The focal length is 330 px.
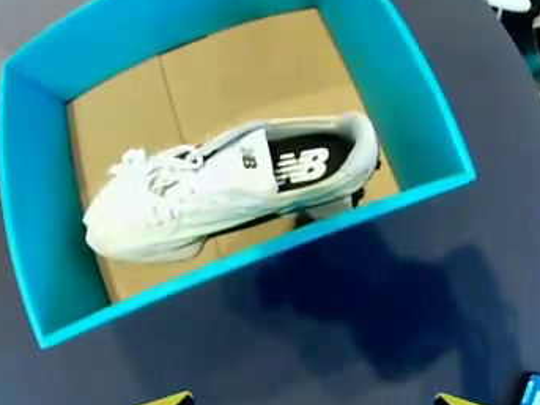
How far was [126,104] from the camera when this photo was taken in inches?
14.97

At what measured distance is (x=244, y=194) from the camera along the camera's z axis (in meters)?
0.252

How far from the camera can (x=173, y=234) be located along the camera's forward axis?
0.918 ft

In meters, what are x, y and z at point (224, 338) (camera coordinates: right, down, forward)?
(-0.053, 0.144, 0.337)

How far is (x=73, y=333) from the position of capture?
20.6 cm

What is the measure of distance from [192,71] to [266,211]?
23.0 centimetres

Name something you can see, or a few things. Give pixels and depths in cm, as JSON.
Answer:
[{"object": "white sneaker", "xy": [230, 183], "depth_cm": 25.7}]

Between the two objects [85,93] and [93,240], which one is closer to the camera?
[93,240]

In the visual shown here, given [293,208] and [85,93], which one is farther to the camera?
[85,93]

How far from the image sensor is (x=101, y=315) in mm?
207

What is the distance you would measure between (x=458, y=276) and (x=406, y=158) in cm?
15.9

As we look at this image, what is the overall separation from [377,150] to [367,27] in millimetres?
145

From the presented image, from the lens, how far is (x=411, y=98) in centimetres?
26.8

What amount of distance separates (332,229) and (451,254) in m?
0.218

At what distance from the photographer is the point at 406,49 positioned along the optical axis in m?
0.244

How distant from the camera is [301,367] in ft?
1.081

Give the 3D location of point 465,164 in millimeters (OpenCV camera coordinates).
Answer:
(146, -36, 222)

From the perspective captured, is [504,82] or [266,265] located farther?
[504,82]
